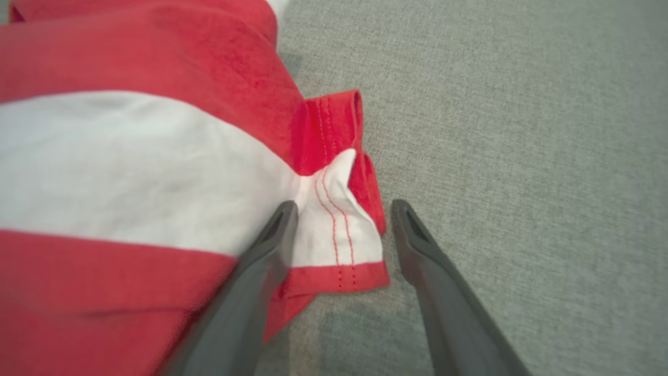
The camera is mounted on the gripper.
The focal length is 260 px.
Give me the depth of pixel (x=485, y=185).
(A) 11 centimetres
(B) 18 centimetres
A
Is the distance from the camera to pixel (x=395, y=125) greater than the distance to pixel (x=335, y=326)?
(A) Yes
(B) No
A
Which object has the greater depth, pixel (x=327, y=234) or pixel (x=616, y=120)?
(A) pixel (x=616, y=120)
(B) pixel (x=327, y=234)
A
